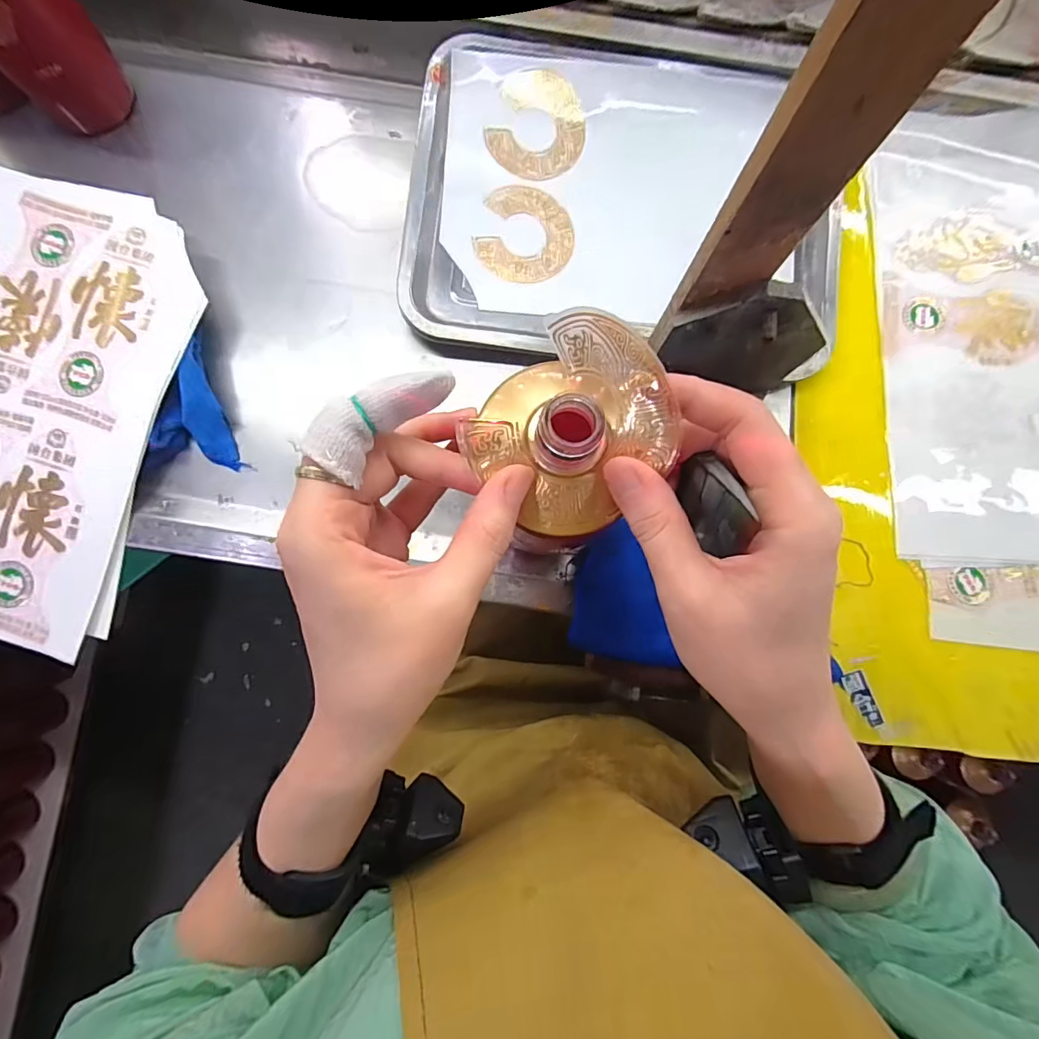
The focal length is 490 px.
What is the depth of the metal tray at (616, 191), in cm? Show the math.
Opposite edges: (410, 180), (838, 242)
Physical size ≈ 35.1 cm
Size in pixels = √((838 - 410)² + (242 - 180)²) = 432 px
Depth = focal length · physical size / size in pixels = 490 · 35.1 / 432 = 39.8 cm
